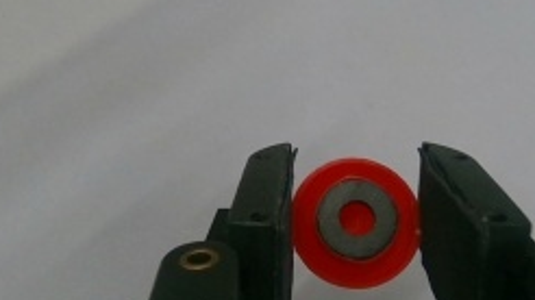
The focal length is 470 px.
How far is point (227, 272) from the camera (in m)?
0.067
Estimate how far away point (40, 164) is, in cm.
15.4
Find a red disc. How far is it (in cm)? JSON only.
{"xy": [349, 272], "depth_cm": 9.0}
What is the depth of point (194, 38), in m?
0.184
